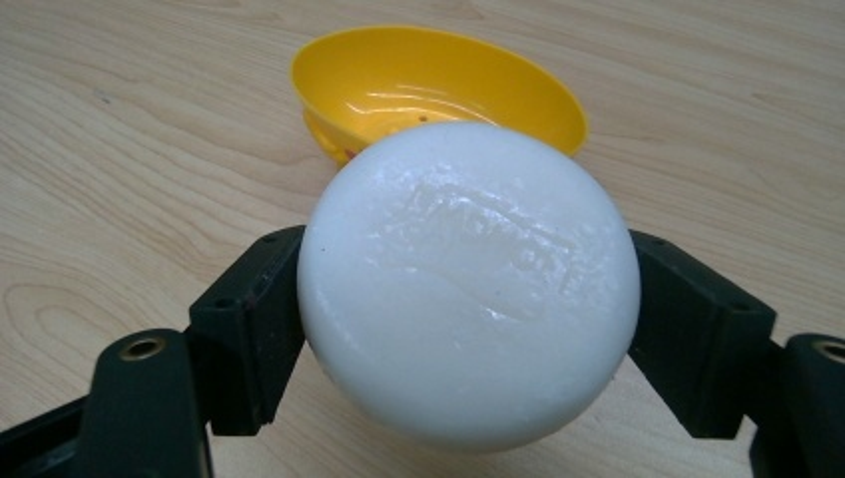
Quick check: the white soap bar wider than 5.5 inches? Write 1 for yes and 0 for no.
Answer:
0
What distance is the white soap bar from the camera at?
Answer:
2.9 inches
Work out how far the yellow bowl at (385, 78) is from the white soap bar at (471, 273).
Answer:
6.5 inches
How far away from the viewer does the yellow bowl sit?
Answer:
8.4 inches
